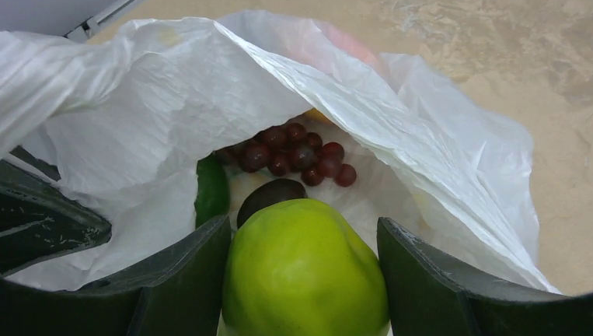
Q1. At what distance from the camera does point <322, 236> appear?
A1. 11.1 cm.

Q2. Please tell me whether point <346, 237> or point <173, 303> is farther from the camera.
A2. Point <346, 237>.

Q3. Please tell me the depth of point <285, 154> as seen from the camera.
A3. 28.0 cm.

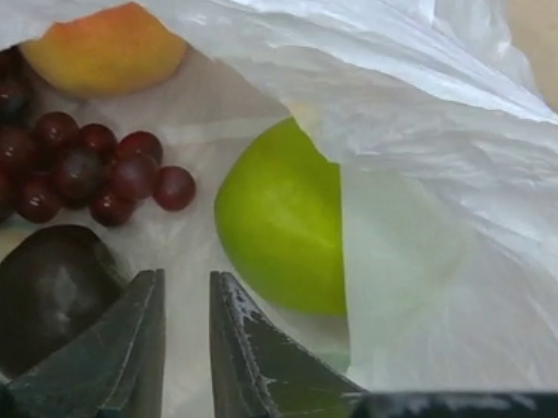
Q4. At what distance from the camera does point <39, 137> appear?
A4. 26.7 cm.

Q5. Please tell me whether point <474, 281> or point <163, 57> is farther from the camera.
A5. Point <163, 57>.

Q6. Please tell me the depth of point <112, 179> as seen from the camera.
A6. 26.7 cm.

